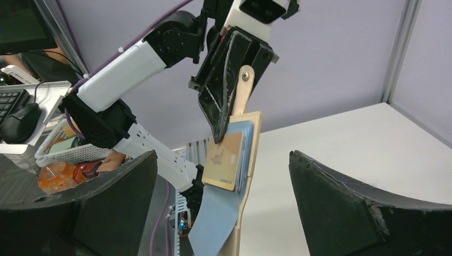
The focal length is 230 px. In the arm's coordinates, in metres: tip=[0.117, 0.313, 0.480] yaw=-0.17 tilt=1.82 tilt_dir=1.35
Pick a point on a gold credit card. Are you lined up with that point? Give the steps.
Gold credit card: pixel (225, 151)
Going straight down, the gripper lands at: (239, 220)
Error right in the image ≈ -0.008 m
Error up in the image ≈ 0.065 m
Image right, in the arm's axes = (cos(yaw), sin(yaw)) = (cos(-0.17), sin(-0.17)) = (0.986, -0.169)
Image up, in the arm's axes = (-sin(yaw), cos(yaw)) = (0.169, 0.986)
Move = error right * image right + error up * image up = -0.008 * (0.986, -0.169) + 0.065 * (0.169, 0.986) = (0.003, 0.065) m
New position = tip + move = (0.117, 0.313) + (0.003, 0.065) = (0.120, 0.378) m
Distance to move = sqrt(0.003^2 + 0.065^2) = 0.065 m
Lined up (within 0.02 m)? 0.065 >= 0.02, so no
